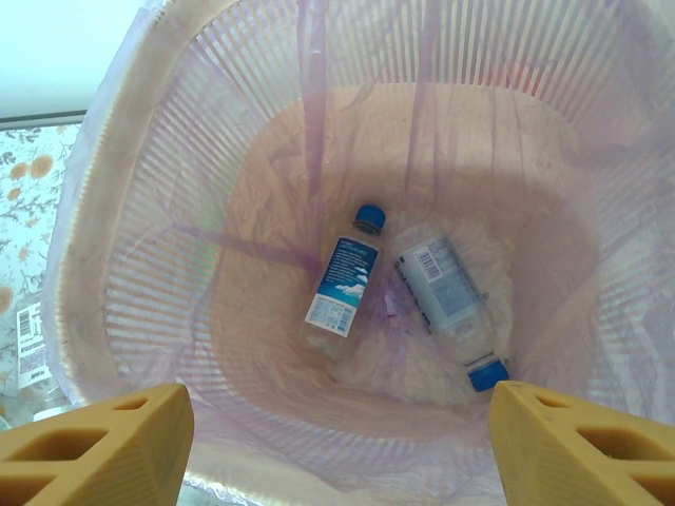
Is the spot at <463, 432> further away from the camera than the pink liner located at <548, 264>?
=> nope
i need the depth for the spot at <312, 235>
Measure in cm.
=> approximately 40.9 centimeters
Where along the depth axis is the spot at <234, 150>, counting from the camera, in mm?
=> approximately 271 millimeters
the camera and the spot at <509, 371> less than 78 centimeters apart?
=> yep
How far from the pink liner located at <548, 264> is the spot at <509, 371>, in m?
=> approximately 0.122 meters
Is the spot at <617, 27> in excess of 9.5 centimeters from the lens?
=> yep
